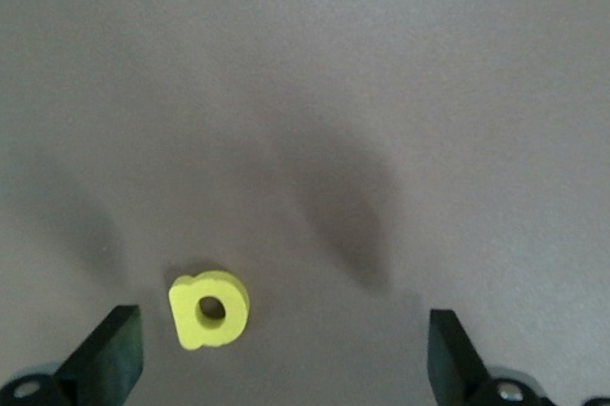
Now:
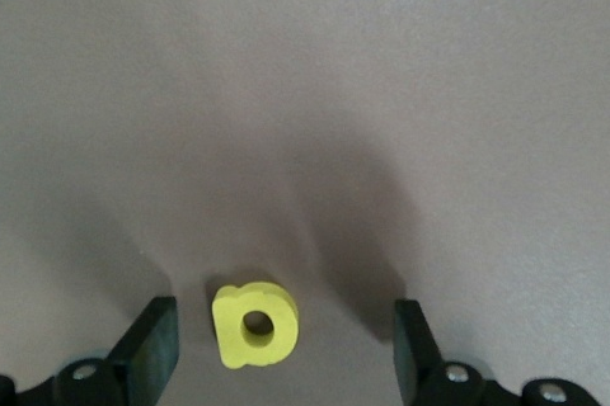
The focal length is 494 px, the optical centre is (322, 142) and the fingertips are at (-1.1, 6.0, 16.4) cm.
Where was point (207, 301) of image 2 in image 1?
[166, 289]
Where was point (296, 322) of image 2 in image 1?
[246, 305]
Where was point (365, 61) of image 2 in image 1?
[296, 69]
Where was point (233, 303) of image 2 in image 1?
[187, 291]
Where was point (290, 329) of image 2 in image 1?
[240, 311]
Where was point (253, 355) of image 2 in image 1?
[208, 337]
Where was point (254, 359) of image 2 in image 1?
[210, 340]
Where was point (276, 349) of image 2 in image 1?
[228, 330]
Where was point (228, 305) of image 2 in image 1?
[182, 292]
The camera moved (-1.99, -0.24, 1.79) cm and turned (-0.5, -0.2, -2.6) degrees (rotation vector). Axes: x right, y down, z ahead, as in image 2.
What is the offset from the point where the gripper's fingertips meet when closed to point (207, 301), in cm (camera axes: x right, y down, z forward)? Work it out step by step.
Same point in image 1: (166, 289)
Lens distortion: small
With the camera's turn undone = (166, 289) rotated by (0.5, 0.2, 2.6) degrees = (162, 277)
Shift in x = 162 - 207 = -45 px
Pixels from centre = 162 - 322 = -160 px
Depth = (focal length * move right - pixels from centre * move ahead) / shift = (494 * (-1.99) - (-160) * 1.79) / (-45) = (-983.06 - (-286.4)) / (-45) = -696.66 / (-45) = 15.5 cm
Right of the camera = (x - centre x) * depth / focal length = (207 - 322) * 15.5 / 494 = -3.6 cm
Down from the camera = (y - centre y) * depth / focal length = (301 - 142) * 15.5 / 494 = 5.0 cm
From the fingertips = (right, down, depth) - fingertips = (-3.6, 5.0, 15.5) - (-1.1, 6.0, 16.4) = (-2.5, -1.0, -0.9) cm
Between the fingers? maybe
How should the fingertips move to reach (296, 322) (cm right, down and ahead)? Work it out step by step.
Same point in image 1: (246, 305)
Lens distortion: small
With the camera's turn undone = (246, 305) rotated by (0.5, 0.2, 2.6) degrees = (241, 297)
Shift in x = 241 - 296 = -55 px
Pixels from centre = 241 - 322 = -81 px
Depth = (focal length * move right - pixels from centre * move ahead) / shift = (494 * (-1.99) - (-81) * 1.79) / (-55) = (-983.06 - (-144.99)) / (-55) = -838.07 / (-55) = 15.2 cm
Right of the camera = (x - centre x) * depth / focal length = (296 - 322) * 15.2 / 494 = -0.8 cm
Down from the camera = (y - centre y) * depth / focal length = (322 - 142) * 15.2 / 494 = 5.5 cm
From the fingertips = (right, down, depth) - fingertips = (-0.8, 5.5, 15.2) - (-1.1, 6.0, 16.4) = (0.3, -0.5, -1.2) cm
Between the fingers? yes
